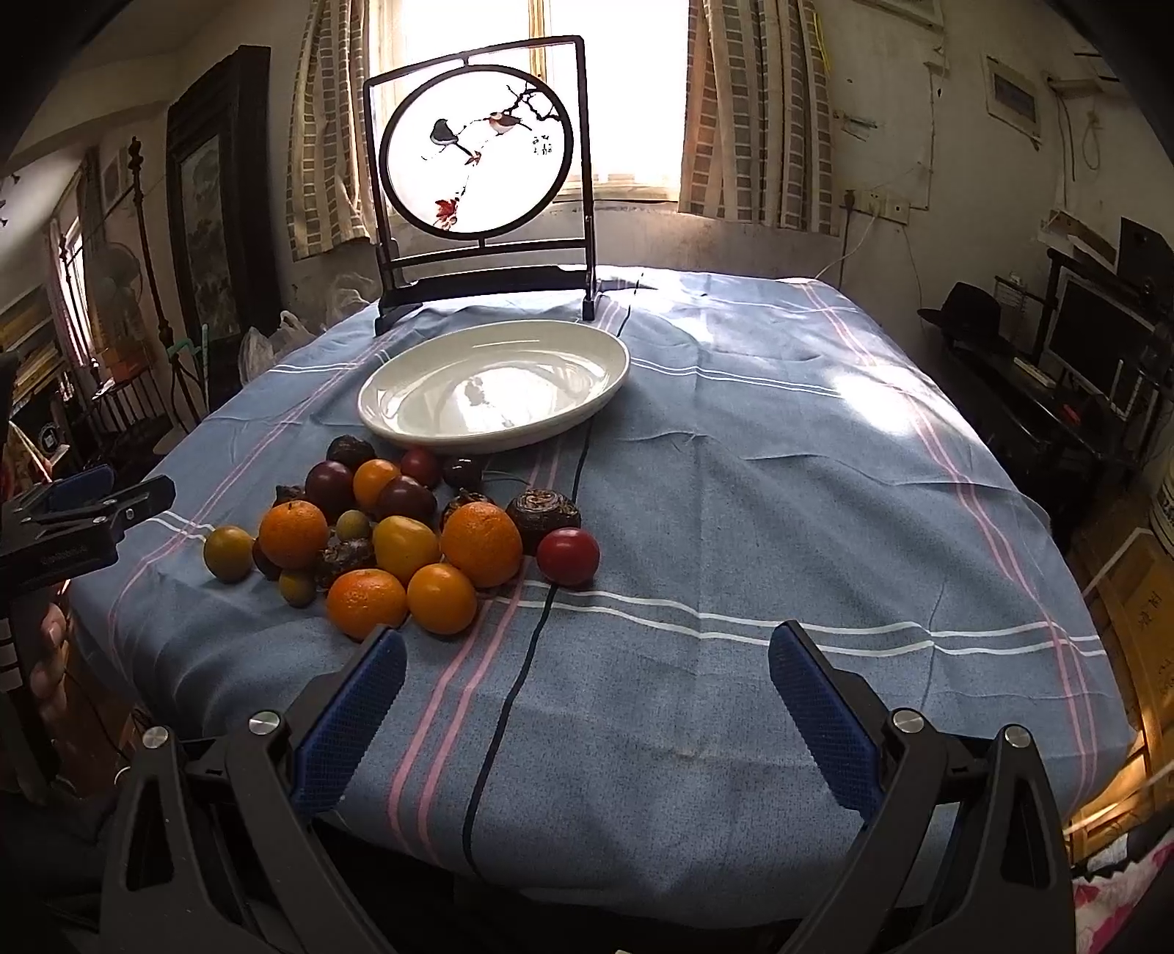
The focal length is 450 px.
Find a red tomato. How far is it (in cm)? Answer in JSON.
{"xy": [569, 555], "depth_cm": 23.0}
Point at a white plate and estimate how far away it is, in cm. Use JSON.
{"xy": [503, 385], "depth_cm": 42.0}
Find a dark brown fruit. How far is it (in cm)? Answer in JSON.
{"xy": [540, 511], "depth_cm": 25.5}
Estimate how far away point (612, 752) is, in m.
0.157
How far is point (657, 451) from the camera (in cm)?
32.9
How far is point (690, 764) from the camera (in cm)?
15.2
